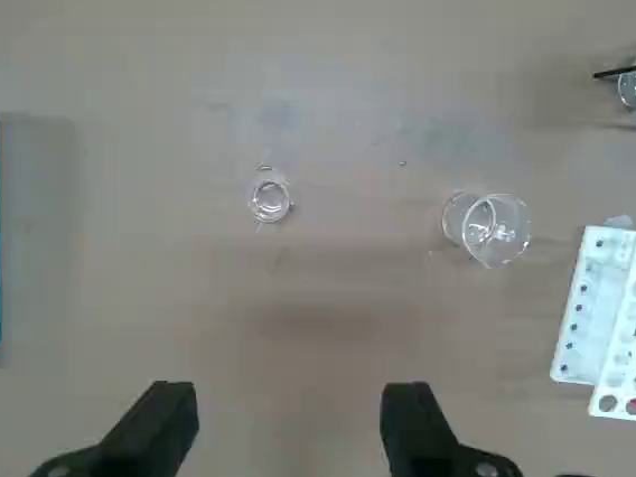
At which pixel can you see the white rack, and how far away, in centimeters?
(620, 324), 48.5 centimeters

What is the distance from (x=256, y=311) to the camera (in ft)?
1.906

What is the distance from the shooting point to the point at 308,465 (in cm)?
61.8

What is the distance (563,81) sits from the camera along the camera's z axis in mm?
537

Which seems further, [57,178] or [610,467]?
[610,467]

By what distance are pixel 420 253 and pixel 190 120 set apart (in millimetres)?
338

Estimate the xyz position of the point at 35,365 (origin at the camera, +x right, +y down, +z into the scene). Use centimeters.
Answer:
(-39.2, 17.7, 59.2)

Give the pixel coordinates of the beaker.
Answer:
(271, 198)

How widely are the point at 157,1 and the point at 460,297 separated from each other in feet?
1.735

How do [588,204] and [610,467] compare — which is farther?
[610,467]

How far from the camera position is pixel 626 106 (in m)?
0.542

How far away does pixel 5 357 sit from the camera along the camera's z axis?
590mm

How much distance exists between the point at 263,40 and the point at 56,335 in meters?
0.475

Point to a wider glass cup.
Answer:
[488,225]

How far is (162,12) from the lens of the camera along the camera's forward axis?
52.4cm

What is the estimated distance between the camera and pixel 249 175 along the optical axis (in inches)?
21.78

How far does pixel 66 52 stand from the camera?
0.530 m

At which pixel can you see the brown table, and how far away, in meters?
(328, 83), 0.537 meters

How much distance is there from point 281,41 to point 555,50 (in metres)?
0.334

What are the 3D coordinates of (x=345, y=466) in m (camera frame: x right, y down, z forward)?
(0.040, 0.334, 0.618)
